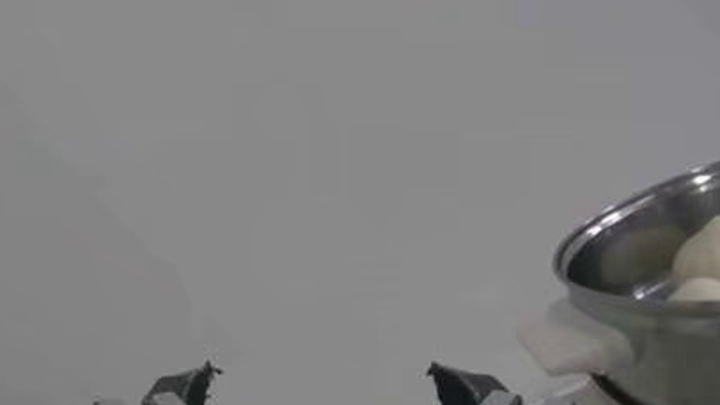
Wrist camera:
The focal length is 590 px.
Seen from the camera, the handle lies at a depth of 34.2cm.
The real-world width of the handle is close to 4.3cm.
